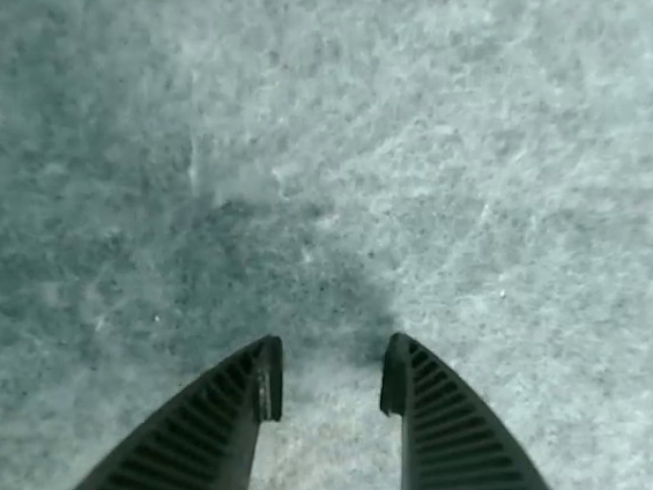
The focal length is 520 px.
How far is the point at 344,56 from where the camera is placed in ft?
0.411

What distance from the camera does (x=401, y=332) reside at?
0.130m

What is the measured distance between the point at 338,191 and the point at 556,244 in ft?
0.180

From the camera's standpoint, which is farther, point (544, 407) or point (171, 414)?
point (544, 407)

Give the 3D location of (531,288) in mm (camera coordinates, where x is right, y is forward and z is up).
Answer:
(50, 129, -11)

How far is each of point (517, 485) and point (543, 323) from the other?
58 millimetres

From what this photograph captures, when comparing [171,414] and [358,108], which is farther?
[358,108]

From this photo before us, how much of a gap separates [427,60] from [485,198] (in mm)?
36

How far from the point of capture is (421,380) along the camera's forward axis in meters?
0.107

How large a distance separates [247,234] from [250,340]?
27 mm

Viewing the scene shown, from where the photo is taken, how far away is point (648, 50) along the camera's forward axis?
0.407ft

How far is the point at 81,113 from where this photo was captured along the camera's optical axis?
5.01 inches

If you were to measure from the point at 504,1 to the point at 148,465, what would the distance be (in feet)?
0.403

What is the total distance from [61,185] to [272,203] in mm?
52

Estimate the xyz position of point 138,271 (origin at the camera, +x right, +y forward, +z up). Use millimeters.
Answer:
(-47, 129, -6)

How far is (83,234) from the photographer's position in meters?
0.129

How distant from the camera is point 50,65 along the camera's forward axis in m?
0.126

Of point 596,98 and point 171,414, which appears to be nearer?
point 171,414

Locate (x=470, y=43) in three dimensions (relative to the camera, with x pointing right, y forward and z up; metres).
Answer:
(0.034, 0.124, 0.047)

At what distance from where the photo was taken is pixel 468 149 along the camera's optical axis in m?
0.127

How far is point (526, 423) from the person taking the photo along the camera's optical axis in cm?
13.1
